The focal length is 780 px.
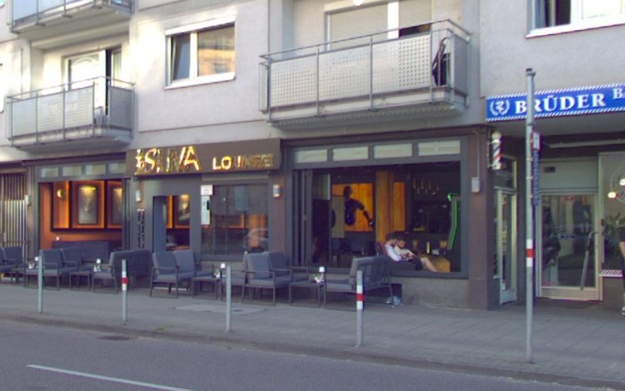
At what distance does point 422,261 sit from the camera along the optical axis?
15330mm

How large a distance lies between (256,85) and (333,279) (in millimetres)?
4095

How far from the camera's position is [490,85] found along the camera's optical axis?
13869 millimetres

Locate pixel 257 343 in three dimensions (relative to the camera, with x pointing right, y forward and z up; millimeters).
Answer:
(-745, 10498, -1928)

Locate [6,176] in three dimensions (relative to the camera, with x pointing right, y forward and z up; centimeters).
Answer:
(-838, 2033, 52)

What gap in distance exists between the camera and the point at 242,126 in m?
16.1

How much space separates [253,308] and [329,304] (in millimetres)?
1609

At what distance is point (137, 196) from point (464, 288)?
291 inches

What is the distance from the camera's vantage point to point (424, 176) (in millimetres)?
21326

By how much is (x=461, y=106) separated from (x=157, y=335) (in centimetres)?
638

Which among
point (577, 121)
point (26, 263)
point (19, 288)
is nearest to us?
point (577, 121)

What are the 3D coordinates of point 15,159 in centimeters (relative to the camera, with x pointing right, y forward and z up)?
(-774, 1936, 94)

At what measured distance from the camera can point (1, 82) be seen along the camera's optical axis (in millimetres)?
20483

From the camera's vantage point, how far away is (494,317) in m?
13.3

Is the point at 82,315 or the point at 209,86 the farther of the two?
the point at 209,86

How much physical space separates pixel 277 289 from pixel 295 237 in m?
1.76

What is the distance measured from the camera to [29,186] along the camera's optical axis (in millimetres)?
19308

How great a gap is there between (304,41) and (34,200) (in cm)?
827

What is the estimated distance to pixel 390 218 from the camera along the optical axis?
20084mm

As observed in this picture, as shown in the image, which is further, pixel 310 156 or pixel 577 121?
pixel 310 156

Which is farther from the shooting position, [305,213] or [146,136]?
[146,136]

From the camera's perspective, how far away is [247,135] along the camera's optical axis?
1605 centimetres

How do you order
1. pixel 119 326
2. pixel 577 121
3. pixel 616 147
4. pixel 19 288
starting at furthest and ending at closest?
pixel 19 288 → pixel 616 147 → pixel 577 121 → pixel 119 326
